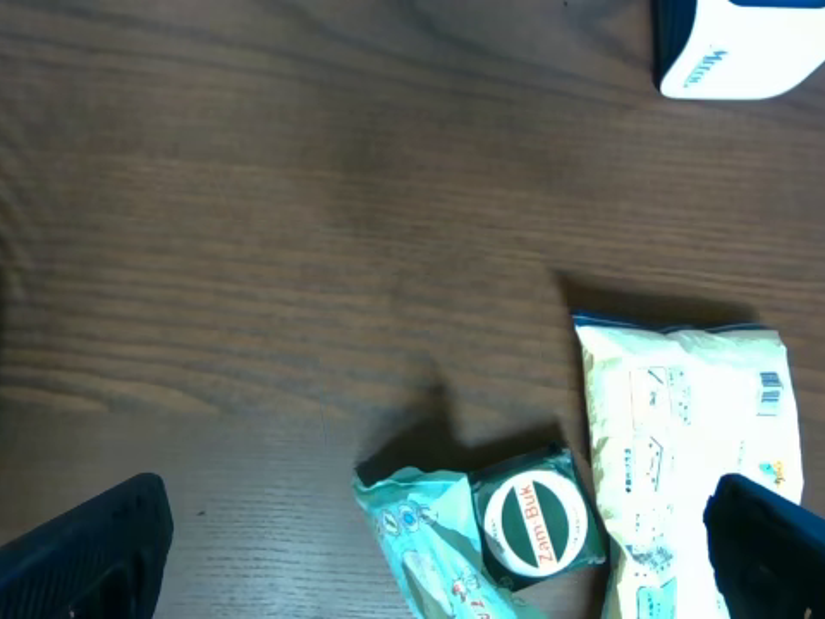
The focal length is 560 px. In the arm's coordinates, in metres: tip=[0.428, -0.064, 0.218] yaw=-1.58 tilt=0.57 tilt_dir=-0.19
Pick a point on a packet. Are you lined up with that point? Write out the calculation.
Packet: at (691, 403)
Spot straight below the gripper: (385, 412)
Offset right in the image ≈ 0.149 m
Offset up in the image ≈ 0.009 m
Image right, in the arm's axes = (cos(yaw), sin(yaw)) = (cos(-1.58), sin(-1.58)) = (-0.009, -1.000)
Image up, in the arm's axes = (-sin(yaw), cos(yaw)) = (1.000, -0.009)
Move = offset right · image right + offset up · image up = 0.149 · (-0.009, -1.000) + 0.009 · (1.000, -0.009) = (0.008, -0.149) m
Target = tip + move = (0.428, -0.064) + (0.008, -0.149) = (0.436, -0.213) m
Distance to move = √(0.008² + (-0.149)²) = 0.149 m
Lined up (within 0.02 m)? 0.149 ≥ 0.02, so no
